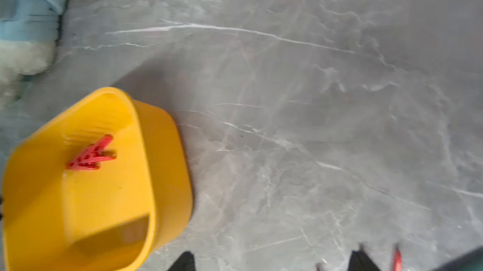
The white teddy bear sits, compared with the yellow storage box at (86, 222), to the left in the photo.
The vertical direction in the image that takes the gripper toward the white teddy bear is up.
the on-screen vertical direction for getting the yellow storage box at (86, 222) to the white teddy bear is up
